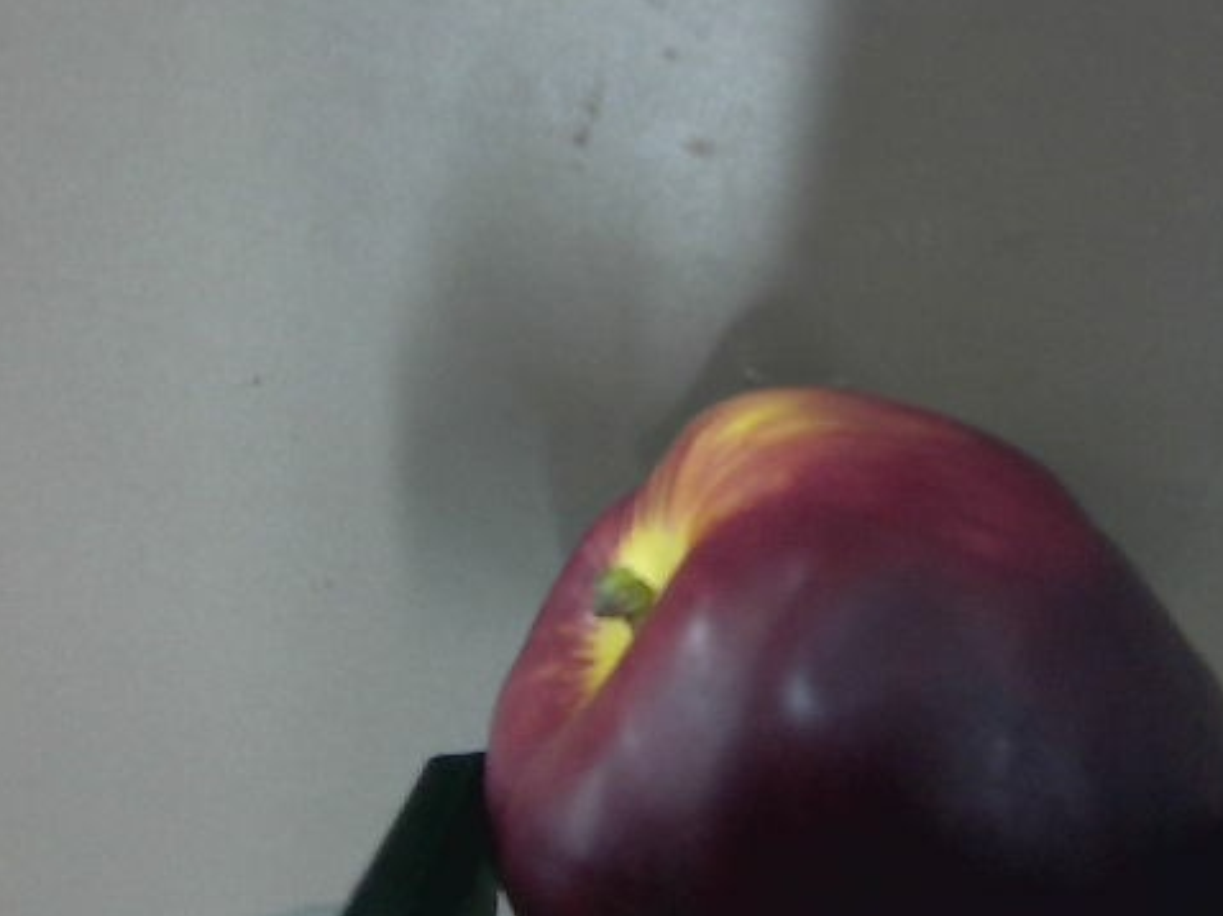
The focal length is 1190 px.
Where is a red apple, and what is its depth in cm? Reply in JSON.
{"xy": [845, 694], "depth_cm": 12.0}
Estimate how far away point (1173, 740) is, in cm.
13.3
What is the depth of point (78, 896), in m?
0.20
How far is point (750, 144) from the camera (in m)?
0.15
